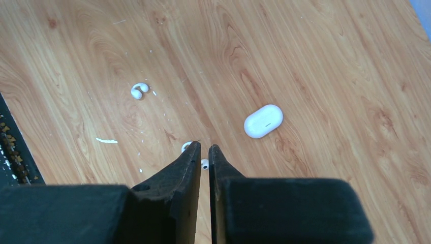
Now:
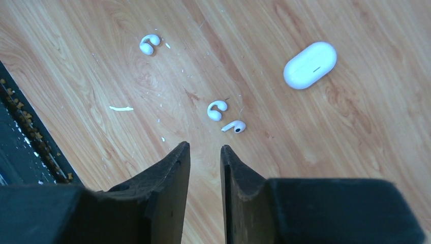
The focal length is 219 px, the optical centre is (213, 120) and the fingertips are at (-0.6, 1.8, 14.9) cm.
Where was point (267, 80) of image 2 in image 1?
[231, 129]
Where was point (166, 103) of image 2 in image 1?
[147, 140]
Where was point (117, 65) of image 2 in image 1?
[109, 104]
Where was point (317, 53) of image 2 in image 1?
[269, 112]
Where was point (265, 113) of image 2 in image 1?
[228, 155]
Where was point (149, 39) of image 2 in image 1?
[139, 87]
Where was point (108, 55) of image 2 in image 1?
[101, 95]
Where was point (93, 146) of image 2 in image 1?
[75, 172]
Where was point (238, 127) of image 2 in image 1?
[205, 164]
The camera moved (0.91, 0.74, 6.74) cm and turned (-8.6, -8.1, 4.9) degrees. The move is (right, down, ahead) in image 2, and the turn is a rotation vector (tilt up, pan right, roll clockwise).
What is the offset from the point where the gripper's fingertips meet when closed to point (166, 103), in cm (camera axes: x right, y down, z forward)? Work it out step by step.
Same point in image 1: (147, 140)
Lens distortion: small
Corrected for the turn = (147, 140) rotated by (8.6, 8.1, -4.9) degrees = (180, 111)
Parallax in x = 180 - 166 = 14 px
Pixels from centre = 180 - 213 = -33 px
Depth = (focal length * move right - pixels from centre * move ahead) / parallax = (219 * 0.91 - (-33) * 6.74) / 14 = (199.29 - (-222.42)) / 14 = 421.71 / 14 = 30.1 cm
Right of the camera = (x - centre x) * depth / focal length = (166 - 213) * 30.1 / 219 = -6.5 cm
Down from the camera = (y - centre y) * depth / focal length = (103 - 120) * 30.1 / 219 = -2.3 cm
From the fingertips = (right, down, depth) - fingertips = (-6.5, -2.3, 30.1) - (-0.6, 1.8, 14.9) = (-5.9, -4.1, 15.2) cm
If I closed now, would that point be between the fingertips? no
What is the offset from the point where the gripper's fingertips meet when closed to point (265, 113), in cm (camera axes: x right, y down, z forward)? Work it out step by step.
Same point in image 1: (228, 155)
Lens distortion: small
Corrected for the turn = (228, 155) rotated by (8.6, 8.1, -4.9) degrees = (261, 119)
Parallax in y = 119 - 113 = 6 px, too small to triangulate
Depth by eye: about 28.9 cm
Right of the camera = (x - centre x) * depth / focal length = (265 - 213) * 28.9 / 219 = 6.9 cm
Down from the camera = (y - centre y) * depth / focal length = (113 - 120) * 28.9 / 219 = -0.9 cm
From the fingertips = (right, down, depth) - fingertips = (6.9, -0.9, 28.9) - (-0.6, 1.8, 14.9) = (7.5, -2.7, 14.0) cm
If I closed now, would that point be between the fingertips? no
